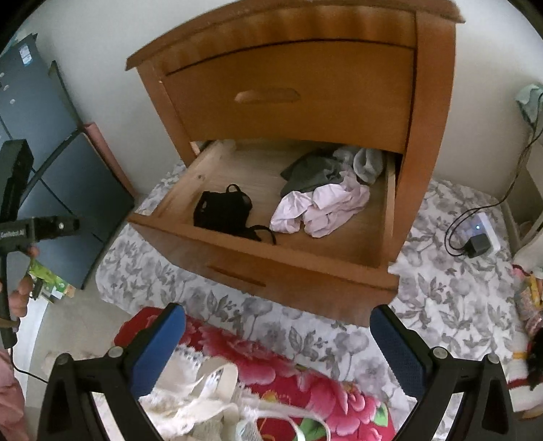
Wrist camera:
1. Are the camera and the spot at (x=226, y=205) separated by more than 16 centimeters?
yes
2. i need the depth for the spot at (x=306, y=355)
about 36.1 centimeters
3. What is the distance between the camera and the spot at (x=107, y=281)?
about 58.7 centimeters
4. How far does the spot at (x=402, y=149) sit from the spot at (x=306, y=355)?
about 38.7 centimeters
